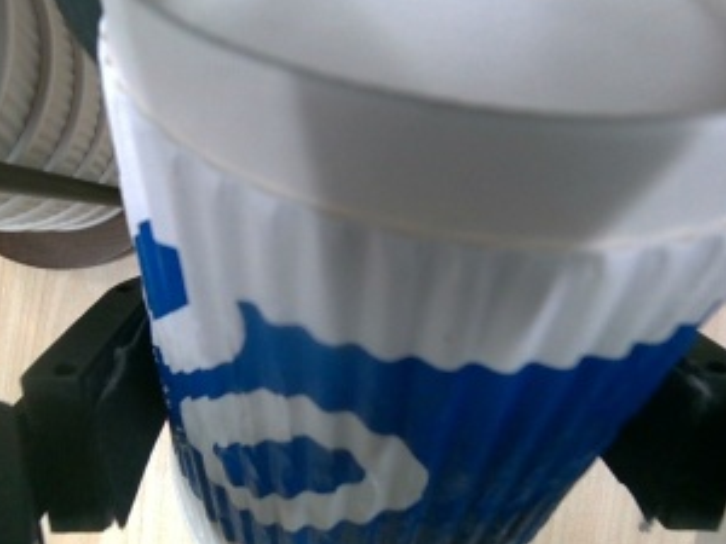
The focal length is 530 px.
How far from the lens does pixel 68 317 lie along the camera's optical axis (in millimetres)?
201

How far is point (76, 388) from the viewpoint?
65 millimetres

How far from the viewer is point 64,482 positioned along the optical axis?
0.07m

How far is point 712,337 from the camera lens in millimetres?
215

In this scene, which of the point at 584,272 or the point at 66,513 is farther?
the point at 66,513

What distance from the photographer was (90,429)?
0.218ft

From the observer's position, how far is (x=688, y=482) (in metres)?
0.07

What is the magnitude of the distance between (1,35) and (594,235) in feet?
0.37

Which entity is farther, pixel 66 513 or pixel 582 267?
pixel 66 513

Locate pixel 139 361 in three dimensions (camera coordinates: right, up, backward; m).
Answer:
(-0.036, -0.014, -0.080)

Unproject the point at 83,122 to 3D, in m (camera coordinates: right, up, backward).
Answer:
(-0.074, 0.040, -0.132)

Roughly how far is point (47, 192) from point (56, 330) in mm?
105

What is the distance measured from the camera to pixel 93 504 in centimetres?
6.8

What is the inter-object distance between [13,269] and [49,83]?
118 millimetres

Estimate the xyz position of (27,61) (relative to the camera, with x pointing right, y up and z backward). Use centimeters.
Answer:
(-7.2, 4.5, -10.6)

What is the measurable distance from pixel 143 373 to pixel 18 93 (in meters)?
0.07

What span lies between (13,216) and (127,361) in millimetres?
94

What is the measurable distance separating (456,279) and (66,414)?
0.178 ft

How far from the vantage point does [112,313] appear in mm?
83

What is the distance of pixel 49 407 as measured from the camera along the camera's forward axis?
0.212 ft
